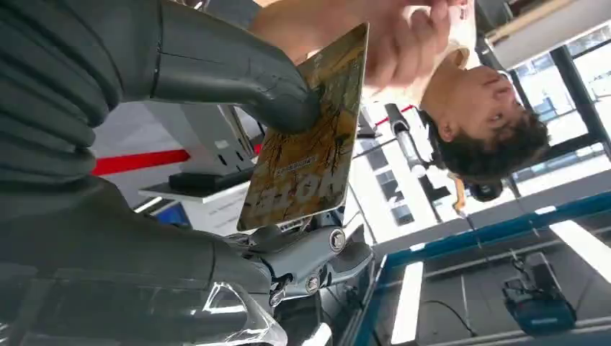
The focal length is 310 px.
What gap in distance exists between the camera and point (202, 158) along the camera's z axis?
113.7 centimetres

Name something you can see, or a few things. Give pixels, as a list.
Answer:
- card (310, 138)
